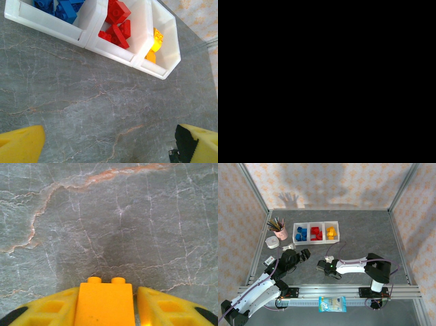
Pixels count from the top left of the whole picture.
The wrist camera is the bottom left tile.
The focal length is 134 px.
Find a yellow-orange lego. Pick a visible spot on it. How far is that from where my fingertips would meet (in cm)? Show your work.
Where the fingertips would meet: pixel (111, 293), depth ≈ 9.3 cm
Yellow-orange lego: pixel (104, 307), depth ≈ 7.8 cm
Ahead = object depth - fingertip depth = 7.8 - 9.3 = -1.5 cm
Right of the fingertips ≈ -0.4 cm
Down from the fingertips ≈ 0.2 cm
Total distance = √(ahead² + right² + down²) = √((-1.5)² + (-0.4)² + 0.2²) = 1.6 cm
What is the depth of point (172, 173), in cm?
8.6
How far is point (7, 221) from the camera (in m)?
0.090
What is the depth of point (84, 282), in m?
0.094
